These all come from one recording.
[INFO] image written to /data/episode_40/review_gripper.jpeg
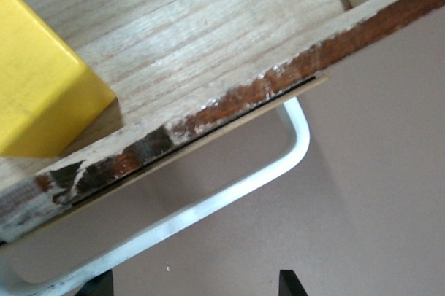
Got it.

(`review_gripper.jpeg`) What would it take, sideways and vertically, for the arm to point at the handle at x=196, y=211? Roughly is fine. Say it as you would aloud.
right by three millimetres, up by fifty millimetres
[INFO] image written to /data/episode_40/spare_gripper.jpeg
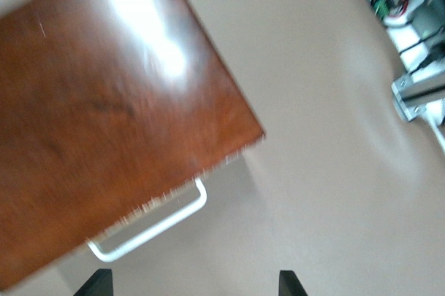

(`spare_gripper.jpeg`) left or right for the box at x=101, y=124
left
